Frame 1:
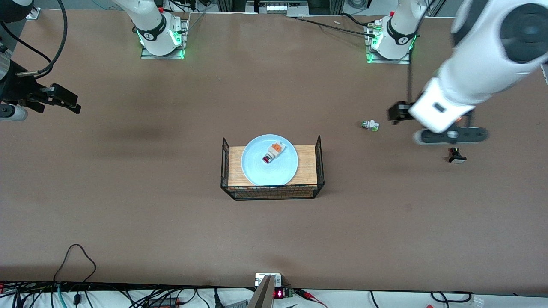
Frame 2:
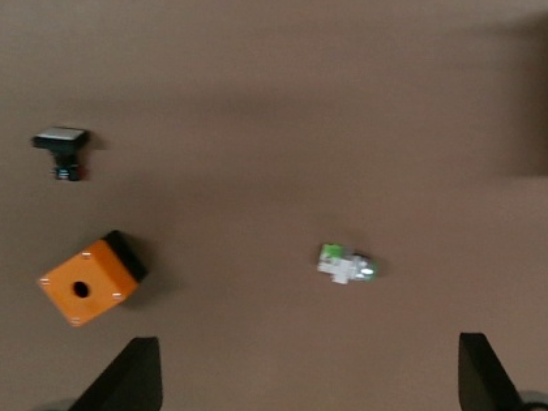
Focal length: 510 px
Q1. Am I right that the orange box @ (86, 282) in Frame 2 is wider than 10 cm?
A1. no

